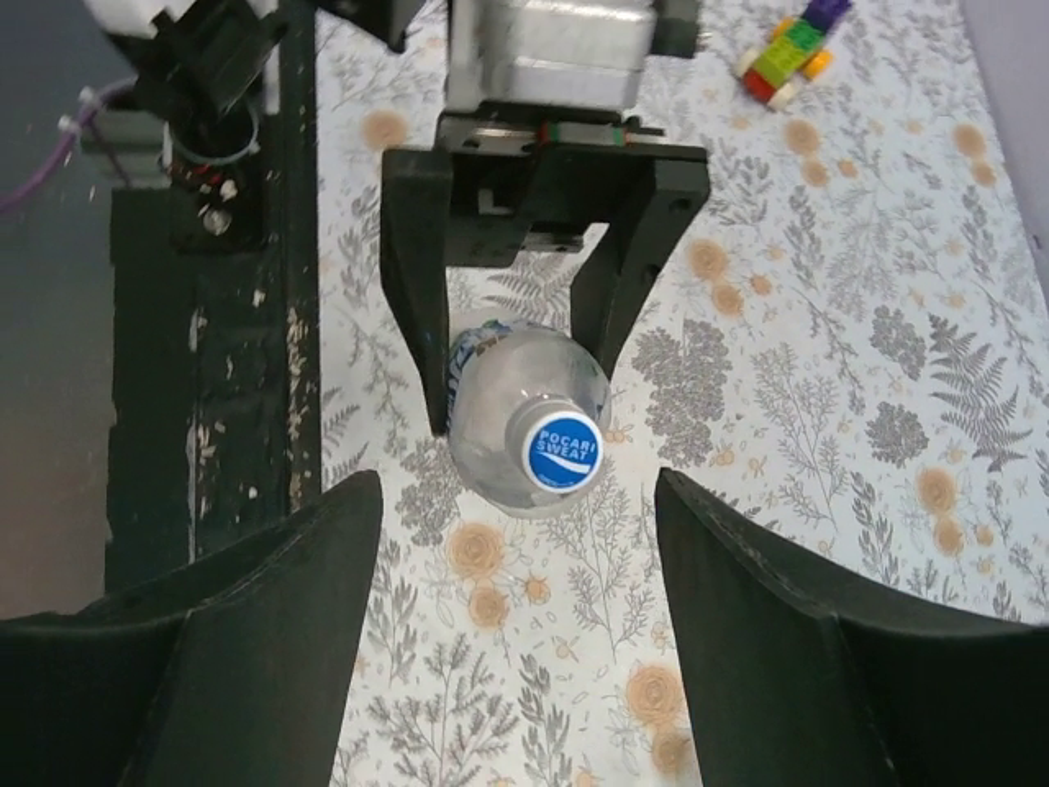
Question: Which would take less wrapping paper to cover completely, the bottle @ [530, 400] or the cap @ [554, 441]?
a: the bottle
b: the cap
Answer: b

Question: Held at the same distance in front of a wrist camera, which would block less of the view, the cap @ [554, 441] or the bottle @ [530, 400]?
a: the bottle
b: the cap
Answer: b

